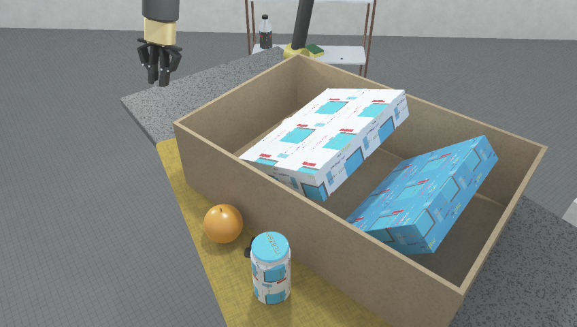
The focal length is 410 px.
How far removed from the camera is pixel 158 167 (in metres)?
2.29

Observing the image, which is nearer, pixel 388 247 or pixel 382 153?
pixel 388 247

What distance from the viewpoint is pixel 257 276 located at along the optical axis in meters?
0.66

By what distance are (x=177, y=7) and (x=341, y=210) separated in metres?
0.53

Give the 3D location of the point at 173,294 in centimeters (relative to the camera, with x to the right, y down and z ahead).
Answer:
(-47.4, 54.2, 169.7)

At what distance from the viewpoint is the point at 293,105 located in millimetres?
1132

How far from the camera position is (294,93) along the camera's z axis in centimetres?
110.9

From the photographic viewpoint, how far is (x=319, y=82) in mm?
1046

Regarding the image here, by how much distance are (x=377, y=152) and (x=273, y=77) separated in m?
0.32

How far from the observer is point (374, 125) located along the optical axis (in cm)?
75.9

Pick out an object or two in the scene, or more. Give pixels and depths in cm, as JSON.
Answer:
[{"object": "box", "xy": [328, 139], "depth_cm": 74.3}, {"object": "jar", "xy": [271, 268], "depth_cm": 63.6}]

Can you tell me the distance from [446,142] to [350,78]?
0.859 feet

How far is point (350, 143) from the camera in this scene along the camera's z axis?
2.345 ft

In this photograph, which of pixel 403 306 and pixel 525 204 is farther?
pixel 525 204

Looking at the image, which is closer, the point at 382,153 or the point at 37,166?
the point at 382,153

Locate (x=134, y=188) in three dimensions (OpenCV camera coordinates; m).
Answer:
(-0.813, 0.131, 2.165)

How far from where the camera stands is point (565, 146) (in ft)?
7.95

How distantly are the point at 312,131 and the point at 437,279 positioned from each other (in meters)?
0.36
